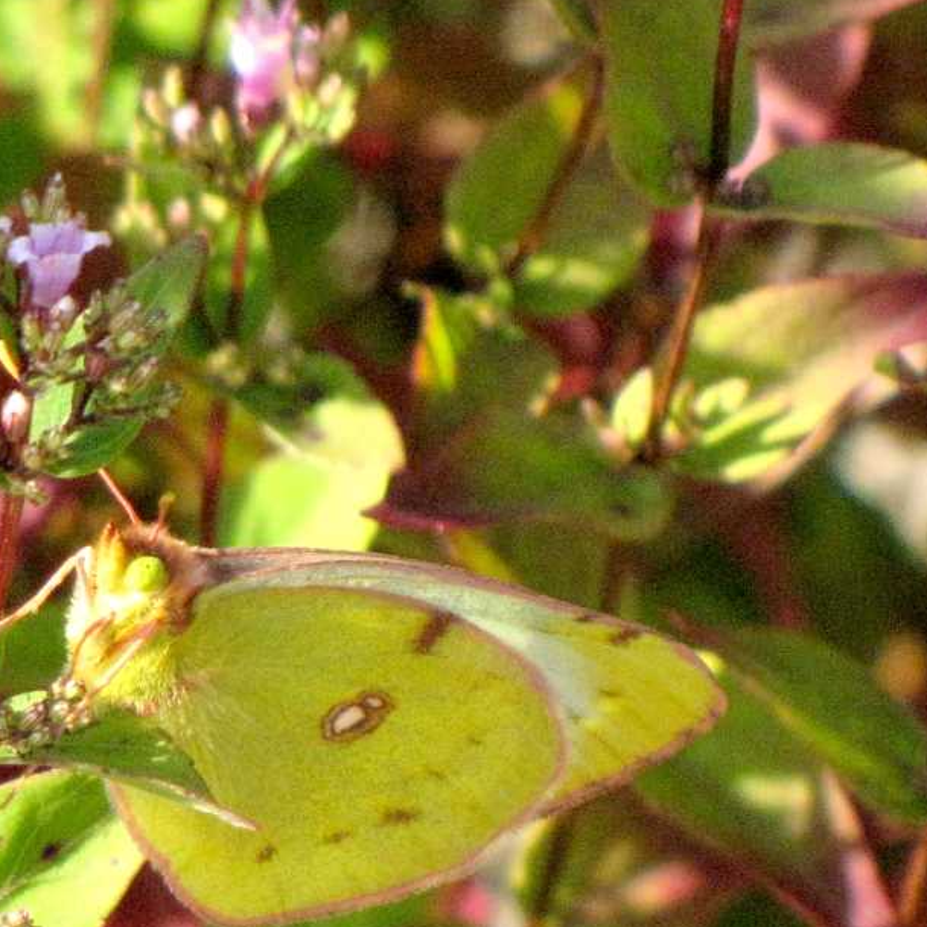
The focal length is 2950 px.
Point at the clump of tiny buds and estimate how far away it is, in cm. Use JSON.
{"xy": [50, 337], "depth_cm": 12.4}
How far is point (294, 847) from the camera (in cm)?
14.8
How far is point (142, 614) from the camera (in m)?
0.138
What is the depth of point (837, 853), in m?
0.169
